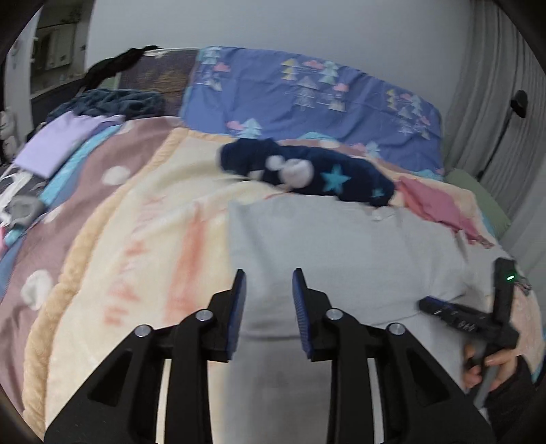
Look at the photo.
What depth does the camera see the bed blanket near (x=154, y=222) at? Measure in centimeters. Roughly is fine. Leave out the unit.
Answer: 27
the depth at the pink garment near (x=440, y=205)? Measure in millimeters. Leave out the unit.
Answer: 450
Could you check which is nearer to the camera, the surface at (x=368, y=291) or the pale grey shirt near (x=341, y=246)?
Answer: surface at (x=368, y=291)
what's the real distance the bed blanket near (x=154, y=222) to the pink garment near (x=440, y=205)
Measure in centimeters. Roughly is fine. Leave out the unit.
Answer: 69
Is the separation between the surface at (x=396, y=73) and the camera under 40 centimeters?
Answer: Nope.
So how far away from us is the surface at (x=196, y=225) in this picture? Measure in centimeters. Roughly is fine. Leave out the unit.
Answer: 28
